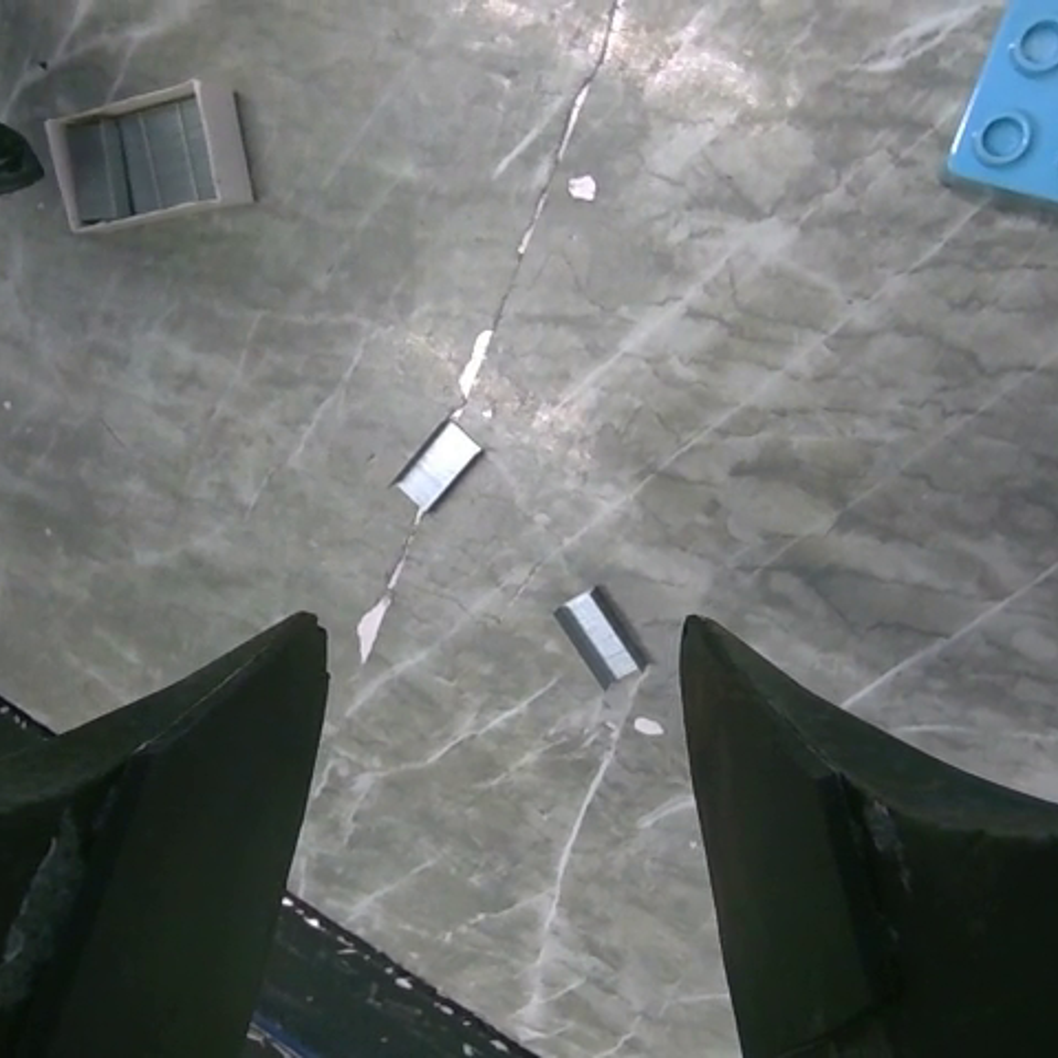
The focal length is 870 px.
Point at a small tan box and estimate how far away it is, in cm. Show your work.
Location: (155, 155)
Opposite edges: (137, 98), (161, 219)
Span in the image = √((161 - 137)² + (219 - 98)²) = 123 px
Actual span ≈ 3.2 cm
Distance from the camera = focal length · actual span / span in the image = 870 · 3.2 / 123 = 22.6 cm
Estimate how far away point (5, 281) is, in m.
0.27
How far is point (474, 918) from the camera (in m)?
0.28
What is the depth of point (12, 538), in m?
0.31
